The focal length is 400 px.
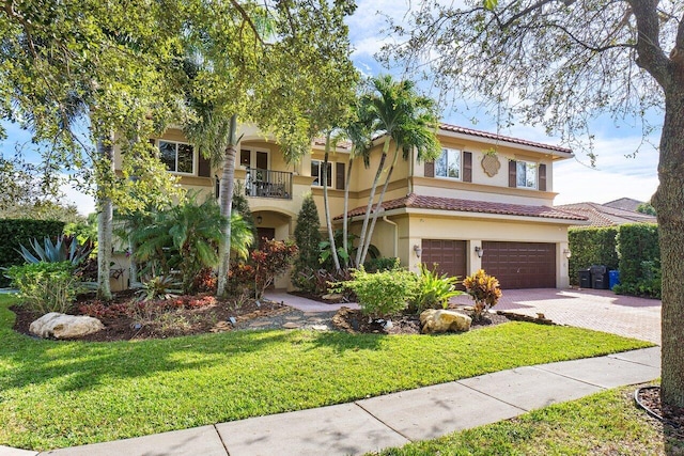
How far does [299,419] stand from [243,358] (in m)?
2.27

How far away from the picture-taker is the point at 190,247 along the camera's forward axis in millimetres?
11781

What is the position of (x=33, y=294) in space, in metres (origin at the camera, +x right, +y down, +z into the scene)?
(-7.16, 1.54, 9.31)

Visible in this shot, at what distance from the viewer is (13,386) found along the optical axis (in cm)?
493

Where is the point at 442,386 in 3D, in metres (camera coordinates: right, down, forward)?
(1.34, 2.10, 5.33)

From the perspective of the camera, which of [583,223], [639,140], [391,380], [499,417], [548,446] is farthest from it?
[583,223]

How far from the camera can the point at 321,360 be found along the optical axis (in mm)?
6164

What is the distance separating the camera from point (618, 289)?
16.4m

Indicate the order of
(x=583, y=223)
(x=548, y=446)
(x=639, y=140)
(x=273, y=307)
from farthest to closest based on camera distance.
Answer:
(x=583, y=223) > (x=273, y=307) > (x=639, y=140) > (x=548, y=446)

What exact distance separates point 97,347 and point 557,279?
18681 millimetres

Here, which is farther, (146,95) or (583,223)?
(583,223)

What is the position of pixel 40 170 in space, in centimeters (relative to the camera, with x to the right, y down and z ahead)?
(-410, -78, 544)

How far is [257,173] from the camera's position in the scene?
1717 cm

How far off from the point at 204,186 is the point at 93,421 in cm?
1344

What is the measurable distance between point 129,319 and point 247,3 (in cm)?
688

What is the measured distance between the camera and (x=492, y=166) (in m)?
18.7

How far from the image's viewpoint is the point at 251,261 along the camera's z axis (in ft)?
40.6

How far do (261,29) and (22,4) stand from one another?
6023 mm

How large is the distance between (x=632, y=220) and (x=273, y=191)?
23509 mm

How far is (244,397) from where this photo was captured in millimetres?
4684

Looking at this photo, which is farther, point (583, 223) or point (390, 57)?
point (583, 223)

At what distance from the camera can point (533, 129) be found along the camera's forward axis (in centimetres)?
734
